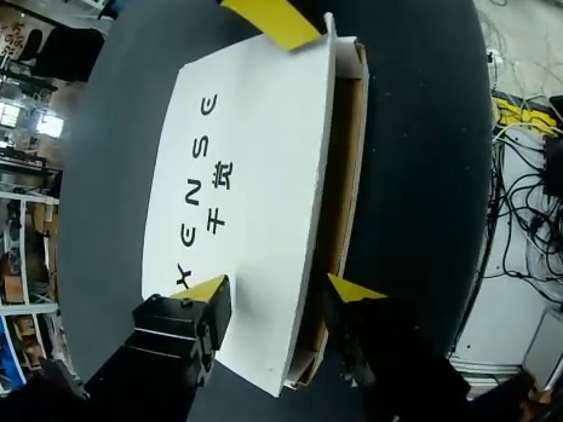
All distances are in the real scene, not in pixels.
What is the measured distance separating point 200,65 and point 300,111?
0.104m

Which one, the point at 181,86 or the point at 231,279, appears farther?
the point at 181,86

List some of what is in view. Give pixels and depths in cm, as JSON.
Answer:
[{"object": "brown cardboard wall", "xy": [345, 162], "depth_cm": 13.6}, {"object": "white box", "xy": [240, 167], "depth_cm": 12.6}]

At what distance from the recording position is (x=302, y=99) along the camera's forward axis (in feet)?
0.355

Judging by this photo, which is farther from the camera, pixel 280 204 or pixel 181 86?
pixel 181 86

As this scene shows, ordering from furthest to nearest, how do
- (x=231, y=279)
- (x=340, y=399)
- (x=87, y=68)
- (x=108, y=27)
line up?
(x=108, y=27), (x=87, y=68), (x=340, y=399), (x=231, y=279)

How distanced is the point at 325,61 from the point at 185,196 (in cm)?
11.0

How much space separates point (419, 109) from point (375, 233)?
84 mm

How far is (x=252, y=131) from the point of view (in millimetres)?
123

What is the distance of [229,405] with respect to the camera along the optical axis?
191 millimetres

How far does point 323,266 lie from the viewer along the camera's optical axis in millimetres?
137

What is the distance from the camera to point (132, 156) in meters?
0.272

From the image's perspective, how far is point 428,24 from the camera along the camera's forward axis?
12.8 centimetres

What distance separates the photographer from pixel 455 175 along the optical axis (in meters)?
0.125

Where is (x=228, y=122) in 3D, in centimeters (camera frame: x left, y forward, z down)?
(3.0, 13.3, -4.9)

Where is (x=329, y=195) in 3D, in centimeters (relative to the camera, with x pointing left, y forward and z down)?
(-2.7, 13.9, -0.8)

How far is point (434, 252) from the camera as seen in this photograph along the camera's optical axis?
13.0 centimetres

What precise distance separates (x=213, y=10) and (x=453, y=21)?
0.264 metres
